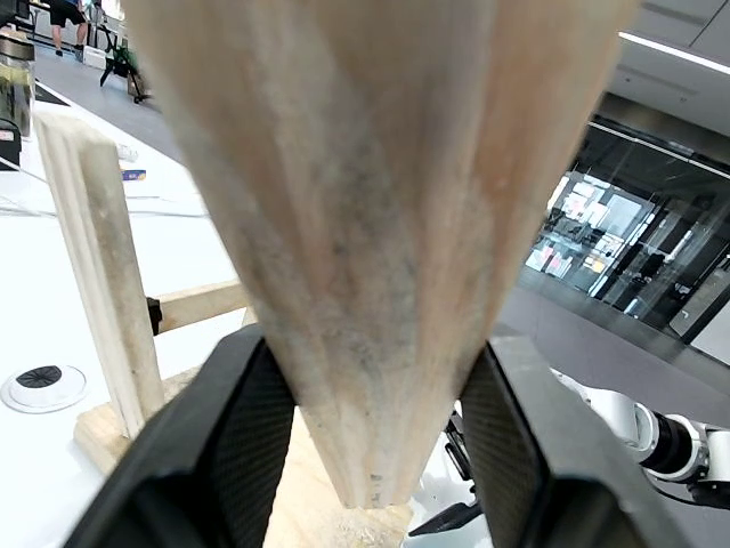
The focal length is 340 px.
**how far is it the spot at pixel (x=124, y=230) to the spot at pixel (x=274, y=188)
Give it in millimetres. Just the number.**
143

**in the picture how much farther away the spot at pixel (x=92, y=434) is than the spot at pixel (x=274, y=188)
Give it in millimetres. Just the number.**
209

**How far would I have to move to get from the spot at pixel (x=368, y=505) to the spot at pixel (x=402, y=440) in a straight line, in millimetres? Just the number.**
45

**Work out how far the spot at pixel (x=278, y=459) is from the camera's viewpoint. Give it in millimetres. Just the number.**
78

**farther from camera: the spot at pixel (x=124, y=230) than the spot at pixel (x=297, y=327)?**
yes

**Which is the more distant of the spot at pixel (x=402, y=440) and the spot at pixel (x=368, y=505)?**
spot at pixel (x=368, y=505)

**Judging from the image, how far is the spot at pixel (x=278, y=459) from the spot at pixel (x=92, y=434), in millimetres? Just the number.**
263

